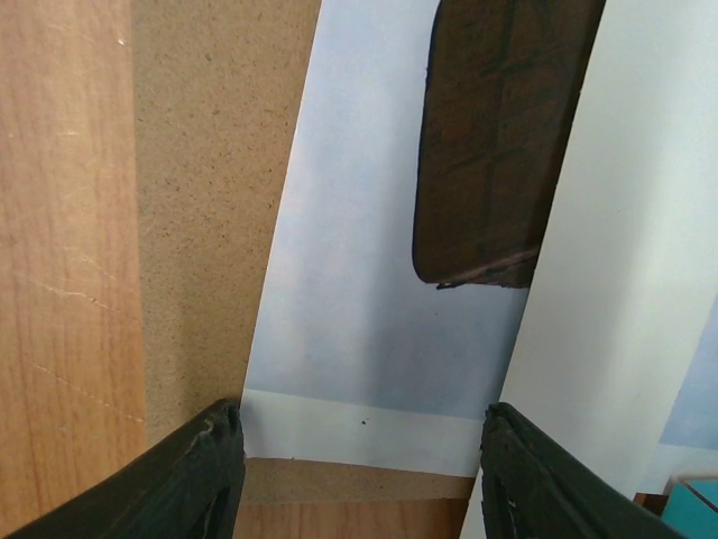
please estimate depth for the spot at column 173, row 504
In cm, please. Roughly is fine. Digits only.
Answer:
6
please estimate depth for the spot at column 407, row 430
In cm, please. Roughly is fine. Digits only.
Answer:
11
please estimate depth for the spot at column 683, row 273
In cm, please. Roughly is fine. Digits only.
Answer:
10
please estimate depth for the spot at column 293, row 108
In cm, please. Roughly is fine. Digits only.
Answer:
8
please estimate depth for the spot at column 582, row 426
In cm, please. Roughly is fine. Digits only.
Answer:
11
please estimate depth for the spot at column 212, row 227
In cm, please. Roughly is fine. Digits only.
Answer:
9
